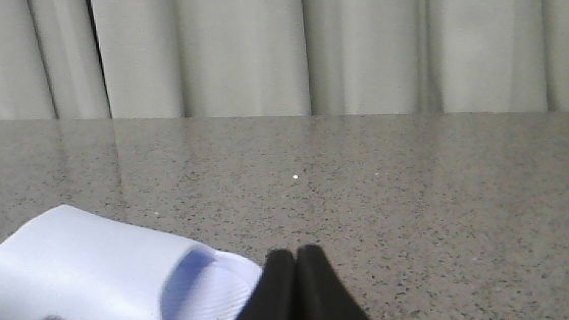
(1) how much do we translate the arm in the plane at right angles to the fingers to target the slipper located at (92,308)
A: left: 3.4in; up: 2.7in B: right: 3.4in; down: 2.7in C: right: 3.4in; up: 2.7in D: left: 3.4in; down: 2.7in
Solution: D
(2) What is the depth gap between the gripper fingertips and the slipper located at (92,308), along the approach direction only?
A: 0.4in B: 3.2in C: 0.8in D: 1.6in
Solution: B
